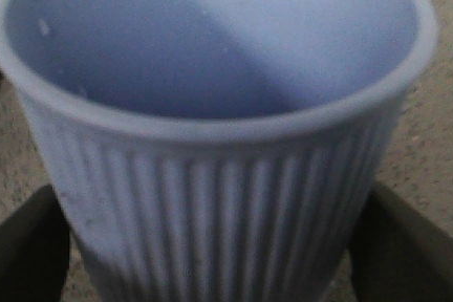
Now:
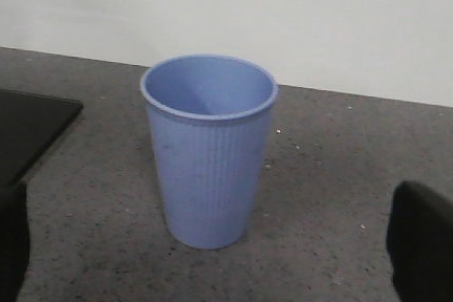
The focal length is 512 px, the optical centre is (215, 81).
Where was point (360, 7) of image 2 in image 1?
out of view
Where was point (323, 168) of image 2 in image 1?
[416, 147]
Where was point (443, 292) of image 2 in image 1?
on the gripper
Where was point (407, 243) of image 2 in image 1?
on the gripper
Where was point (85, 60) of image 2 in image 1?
out of view
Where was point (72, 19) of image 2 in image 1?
out of view
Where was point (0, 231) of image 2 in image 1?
on the gripper
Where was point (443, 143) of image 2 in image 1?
out of view
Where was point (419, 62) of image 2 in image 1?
out of view
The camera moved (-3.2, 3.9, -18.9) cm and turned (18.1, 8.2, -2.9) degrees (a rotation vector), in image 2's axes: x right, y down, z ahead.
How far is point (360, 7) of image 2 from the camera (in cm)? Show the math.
Same point in image 1: out of view, so can't triangulate
Estimated depth ≈ 50.2 cm
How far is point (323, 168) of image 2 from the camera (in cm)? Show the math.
Same point in image 1: (416, 147)
Lens distortion: small
With the camera's turn undone = (416, 147) rotated by (-18.1, -8.2, 2.9) degrees = (342, 327)
Shift in y = 327 - 168 = 159 px
Pixels from centre = 327 - 81 = 246 px
Depth = (focal length · move down - pixels from centre · move ahead) / shift = (512 · 3.9 - 246 · (-18.9)) / 159 = (1996.8 - (-4649.4)) / 159 = 6646.2 / 159 = 41.8 cm
